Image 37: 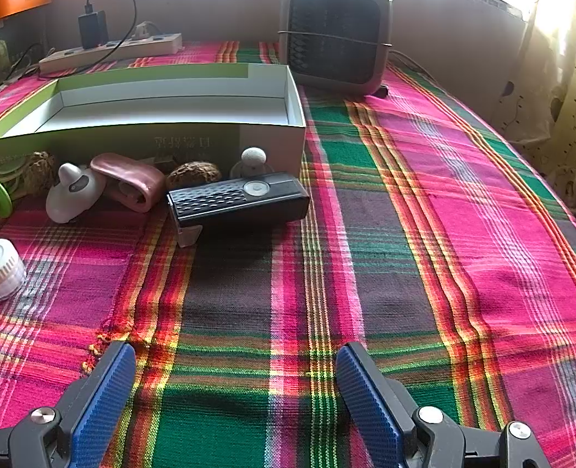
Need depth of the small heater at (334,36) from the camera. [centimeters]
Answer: 30.6 cm
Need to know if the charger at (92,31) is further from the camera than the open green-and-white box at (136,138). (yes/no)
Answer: yes
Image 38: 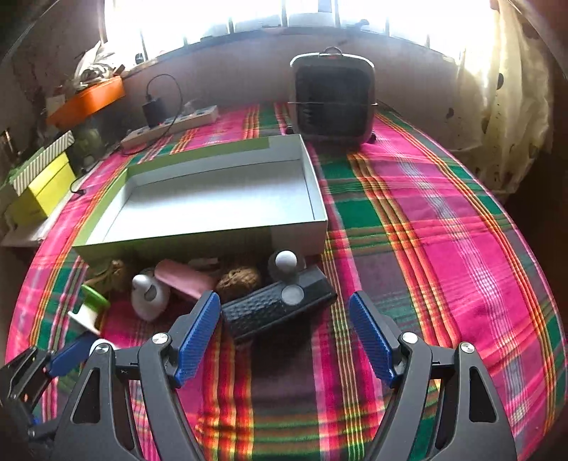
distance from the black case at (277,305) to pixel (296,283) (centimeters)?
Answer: 1.8 cm
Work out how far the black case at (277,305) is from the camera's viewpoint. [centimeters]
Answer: 11.7 cm
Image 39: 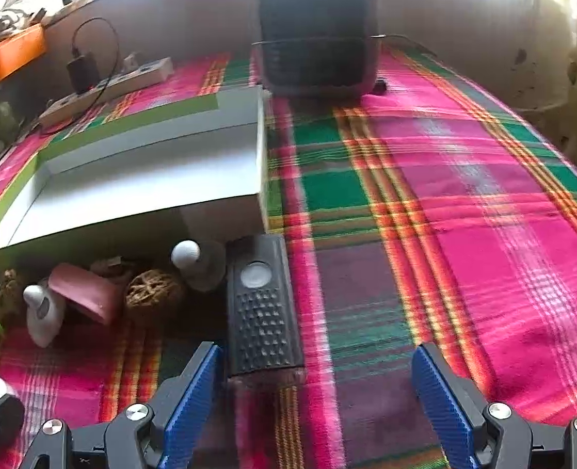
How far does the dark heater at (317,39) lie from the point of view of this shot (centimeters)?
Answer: 24.4 cm
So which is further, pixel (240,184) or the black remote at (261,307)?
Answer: pixel (240,184)
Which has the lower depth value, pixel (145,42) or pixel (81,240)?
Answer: pixel (81,240)
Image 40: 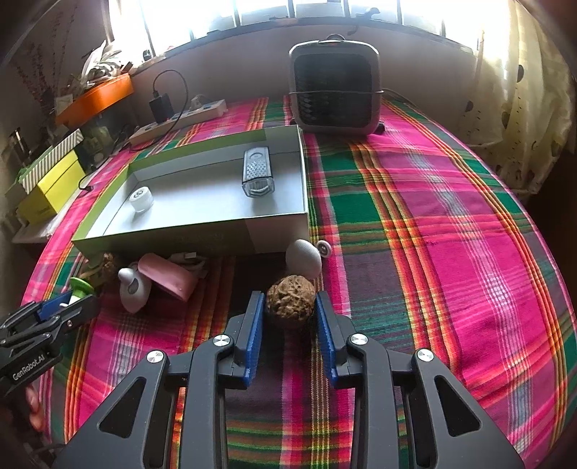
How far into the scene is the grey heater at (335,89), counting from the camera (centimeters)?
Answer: 21.6 cm
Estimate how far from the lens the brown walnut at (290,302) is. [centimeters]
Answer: 10.8 cm
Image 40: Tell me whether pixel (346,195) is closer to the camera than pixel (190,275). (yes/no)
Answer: no
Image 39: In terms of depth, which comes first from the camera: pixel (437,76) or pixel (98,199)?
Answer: pixel (98,199)
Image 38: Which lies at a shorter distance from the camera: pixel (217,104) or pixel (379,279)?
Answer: pixel (379,279)
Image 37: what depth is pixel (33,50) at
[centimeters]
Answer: 49.5 cm
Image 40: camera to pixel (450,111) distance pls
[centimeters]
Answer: 44.4 cm
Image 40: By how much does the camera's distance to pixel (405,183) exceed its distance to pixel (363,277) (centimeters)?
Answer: 5.5 cm
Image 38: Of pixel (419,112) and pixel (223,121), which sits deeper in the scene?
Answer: pixel (419,112)
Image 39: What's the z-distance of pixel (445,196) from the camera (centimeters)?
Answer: 18.2 cm
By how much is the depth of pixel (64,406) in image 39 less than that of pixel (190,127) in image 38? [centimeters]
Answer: 30.1 cm
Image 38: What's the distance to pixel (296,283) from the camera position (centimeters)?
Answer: 12.6 cm
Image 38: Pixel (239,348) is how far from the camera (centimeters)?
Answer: 12.2 cm
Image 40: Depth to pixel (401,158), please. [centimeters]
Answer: 22.4 cm
